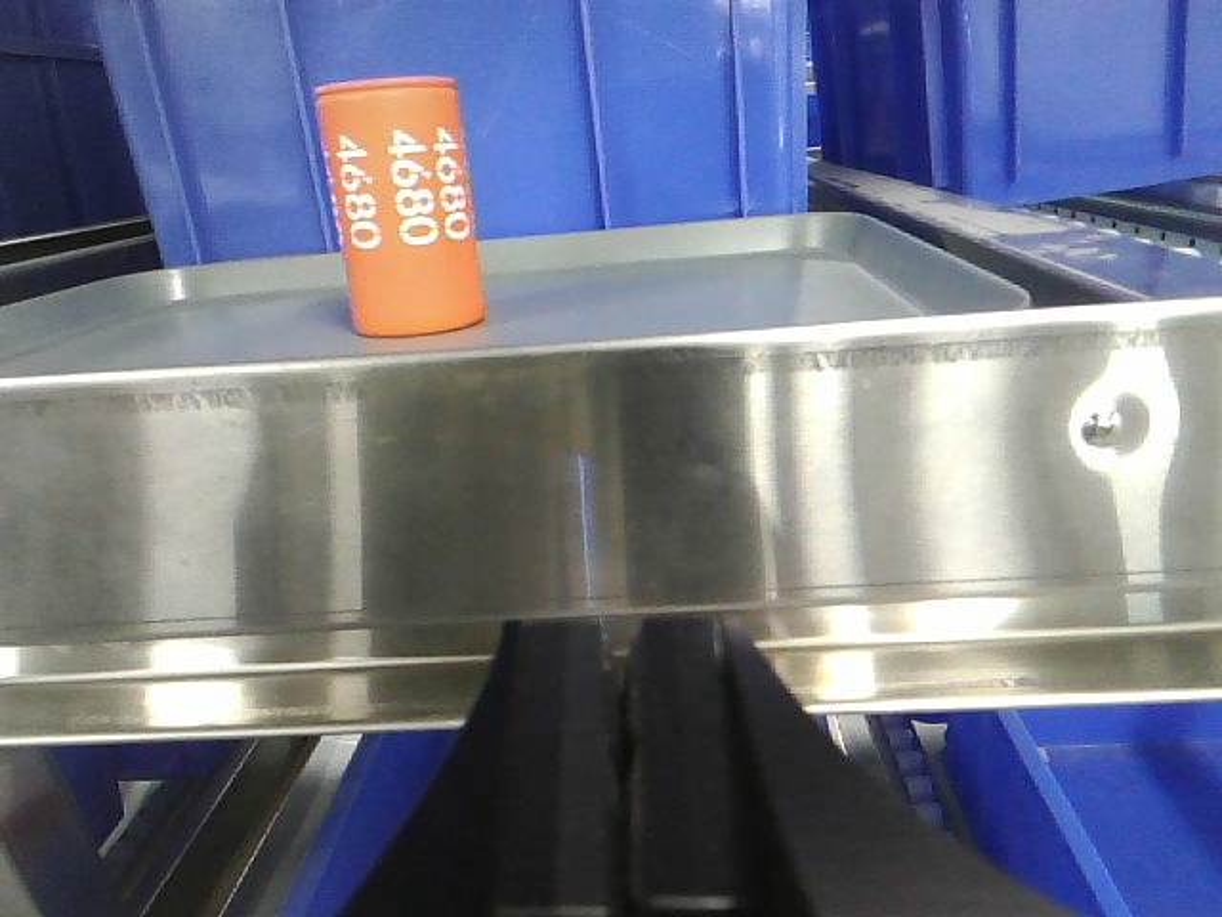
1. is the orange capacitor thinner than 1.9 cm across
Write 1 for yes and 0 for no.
0
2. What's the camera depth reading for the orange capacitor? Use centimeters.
31.1 cm
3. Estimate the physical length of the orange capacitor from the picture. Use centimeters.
8.3 cm
